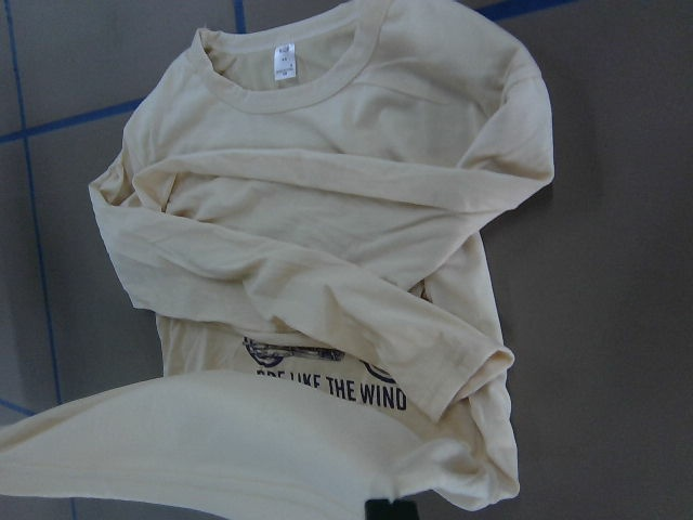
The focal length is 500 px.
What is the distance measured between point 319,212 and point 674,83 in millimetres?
240

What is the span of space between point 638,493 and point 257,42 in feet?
1.372

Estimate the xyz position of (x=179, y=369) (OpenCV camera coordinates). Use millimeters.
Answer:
(-174, 115, 518)

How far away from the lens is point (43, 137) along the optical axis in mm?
620

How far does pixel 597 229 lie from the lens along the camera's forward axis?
292 mm

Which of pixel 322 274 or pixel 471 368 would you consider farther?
pixel 322 274

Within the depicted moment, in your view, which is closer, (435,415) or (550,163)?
(550,163)

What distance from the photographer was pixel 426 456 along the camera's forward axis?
0.192m

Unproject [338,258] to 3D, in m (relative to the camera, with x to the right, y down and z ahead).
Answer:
(-0.007, 0.000, 0.385)

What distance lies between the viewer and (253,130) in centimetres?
42.2

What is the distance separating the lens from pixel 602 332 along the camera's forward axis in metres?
0.298

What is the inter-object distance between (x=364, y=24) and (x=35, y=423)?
31.1cm

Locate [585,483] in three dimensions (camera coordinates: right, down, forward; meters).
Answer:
(0.149, 0.142, 0.314)

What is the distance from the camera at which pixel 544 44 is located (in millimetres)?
295

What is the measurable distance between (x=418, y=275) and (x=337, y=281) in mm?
67

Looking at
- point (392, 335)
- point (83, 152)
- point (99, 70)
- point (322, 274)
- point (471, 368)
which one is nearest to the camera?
point (471, 368)

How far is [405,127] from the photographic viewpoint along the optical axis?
0.347m

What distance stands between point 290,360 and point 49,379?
45.7cm

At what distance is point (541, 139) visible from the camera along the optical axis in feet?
0.934

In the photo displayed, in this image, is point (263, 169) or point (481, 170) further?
point (263, 169)

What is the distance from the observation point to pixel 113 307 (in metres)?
0.583

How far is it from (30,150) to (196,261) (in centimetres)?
35.6

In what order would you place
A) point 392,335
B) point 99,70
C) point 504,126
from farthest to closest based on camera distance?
point 99,70
point 392,335
point 504,126
